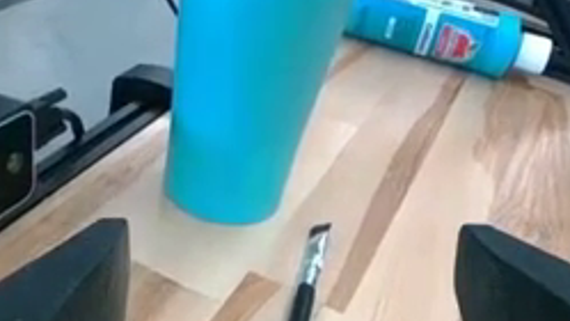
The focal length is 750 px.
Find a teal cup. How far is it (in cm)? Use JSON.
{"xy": [262, 3], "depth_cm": 28.9}
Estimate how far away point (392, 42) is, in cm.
57.9
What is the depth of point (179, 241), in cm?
33.1
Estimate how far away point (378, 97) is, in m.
0.507
